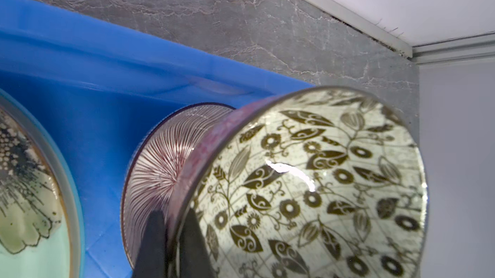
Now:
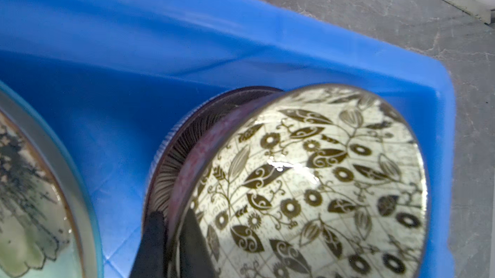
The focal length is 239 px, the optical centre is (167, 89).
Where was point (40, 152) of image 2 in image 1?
[42, 151]
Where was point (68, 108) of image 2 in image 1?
[58, 120]
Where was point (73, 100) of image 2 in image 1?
[63, 113]
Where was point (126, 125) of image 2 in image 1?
[107, 135]
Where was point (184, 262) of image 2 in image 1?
on the gripper
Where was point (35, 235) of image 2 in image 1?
[33, 218]
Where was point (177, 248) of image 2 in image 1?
on the gripper
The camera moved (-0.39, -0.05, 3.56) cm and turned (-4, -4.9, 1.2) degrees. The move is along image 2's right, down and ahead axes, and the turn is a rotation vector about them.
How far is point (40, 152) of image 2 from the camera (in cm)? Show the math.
Match in image 1: (42, 151)
Lens distortion: small
With the camera's turn undone = (42, 151) rotated by (4, 4.9, -1.2) degrees = (70, 134)
Parallax in x = 70 − 40 = 30 px
Pixels from centre = 70 − 167 = -97 px
Depth = (focal length × move right − pixels from centre × move ahead) ÷ parallax = (239 × (-0.39) − (-97) × 3.56) ÷ 30 = (-93.21 − (-345.32)) ÷ 30 = 252.11 ÷ 30 = 8.4 cm
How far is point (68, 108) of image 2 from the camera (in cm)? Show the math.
Match in image 1: (58, 120)
Lens distortion: small
With the camera's turn undone = (58, 120) rotated by (4, 4.9, -1.2) degrees = (83, 104)
Parallax in x = 83 − 68 = 15 px
Pixels from centre = 83 − 167 = -84 px
Depth = (focal length × move right − pixels from centre × move ahead) ÷ parallax = (239 × (-0.39) − (-84) × 3.56) ÷ 15 = (-93.21 − (-299.04)) ÷ 15 = 205.83 ÷ 15 = 13.7 cm
